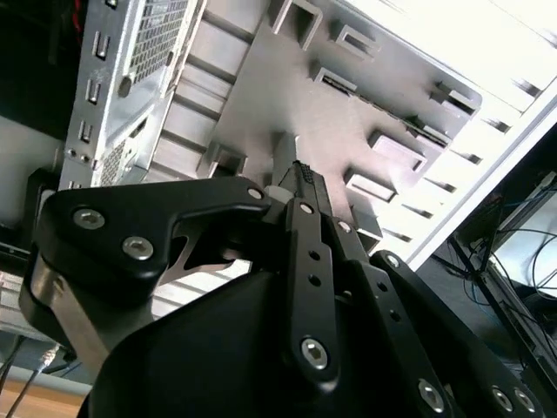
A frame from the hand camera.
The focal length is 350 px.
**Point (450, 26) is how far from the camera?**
The depth is 295 mm.

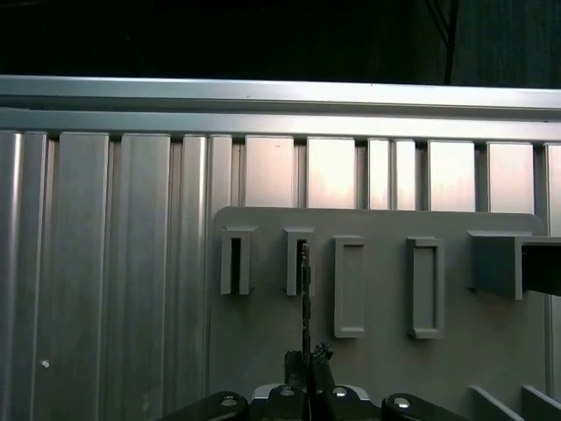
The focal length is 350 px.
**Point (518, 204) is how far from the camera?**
The depth is 224 mm.

